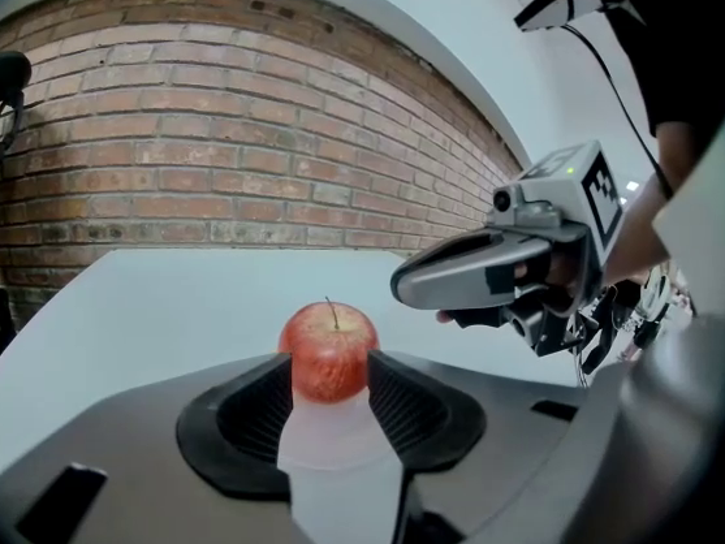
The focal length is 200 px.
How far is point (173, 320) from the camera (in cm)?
19.8
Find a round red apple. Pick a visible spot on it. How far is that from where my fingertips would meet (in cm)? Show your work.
Where the fingertips would meet: pixel (349, 353), depth ≈ 11.0 cm
Round red apple: pixel (328, 340), depth ≈ 11.9 cm
Ahead = object depth - fingertip depth = 11.9 - 11.0 = 0.9 cm
Right of the fingertips ≈ -1.2 cm
Down from the fingertips ≈ -0.5 cm
Straight-line distance = √(ahead² + right² + down²) = √(0.9² + (-1.2)² + (-0.5)²) = 1.6 cm
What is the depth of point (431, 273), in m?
0.11
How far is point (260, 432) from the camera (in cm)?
6.6
